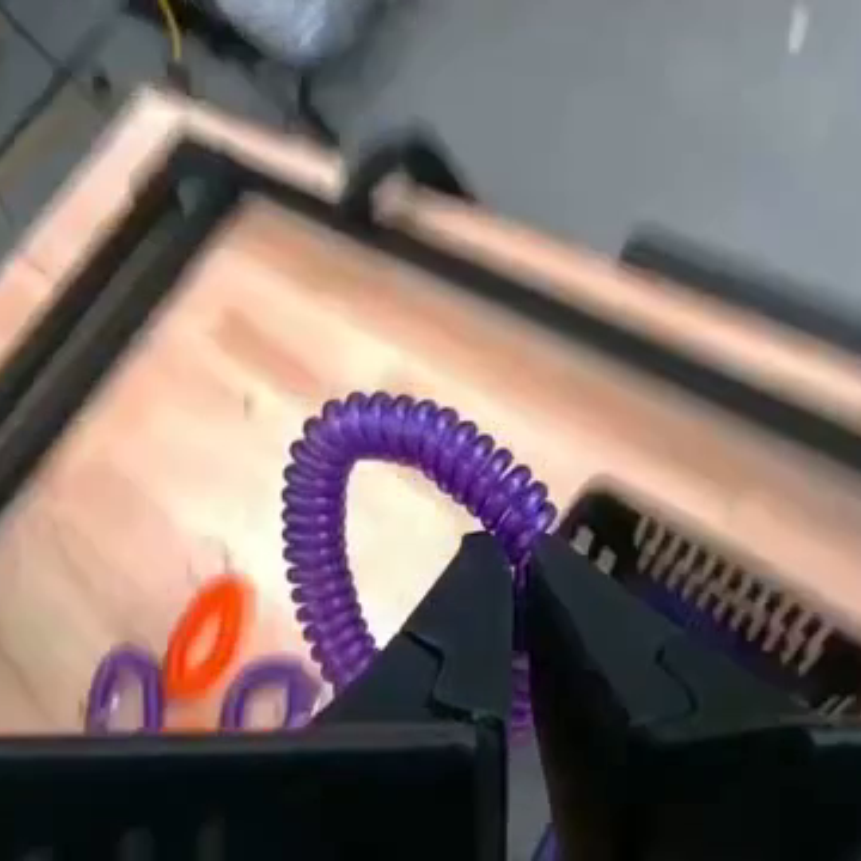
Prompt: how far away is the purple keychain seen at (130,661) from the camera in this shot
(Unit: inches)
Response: 15.7 inches.

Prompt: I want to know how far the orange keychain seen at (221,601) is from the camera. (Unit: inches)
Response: 15.6 inches.

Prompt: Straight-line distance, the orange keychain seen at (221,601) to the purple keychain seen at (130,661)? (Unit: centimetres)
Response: 5.7 centimetres.

